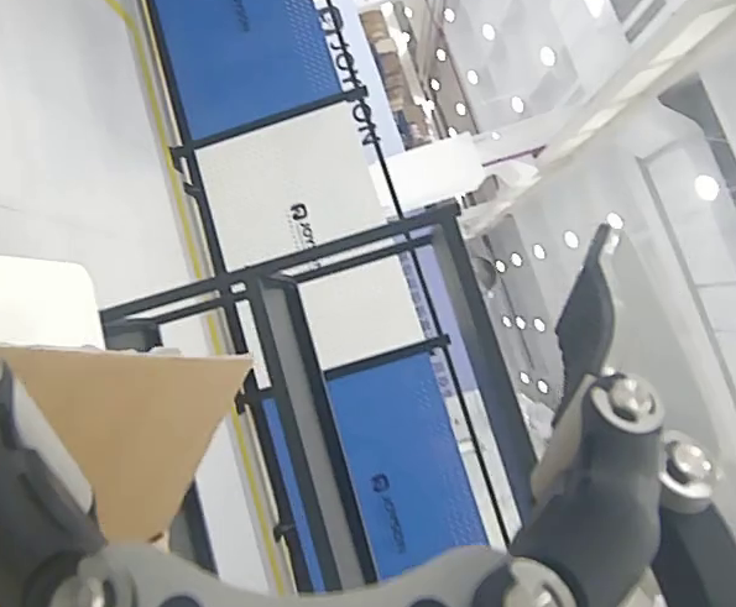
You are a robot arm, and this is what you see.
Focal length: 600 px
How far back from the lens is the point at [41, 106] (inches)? 70.8 inches
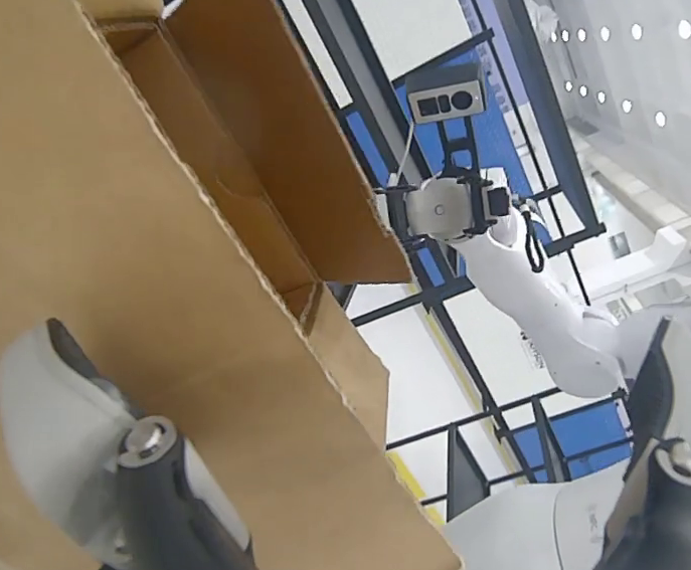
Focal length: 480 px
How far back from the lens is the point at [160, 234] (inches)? 4.0 inches
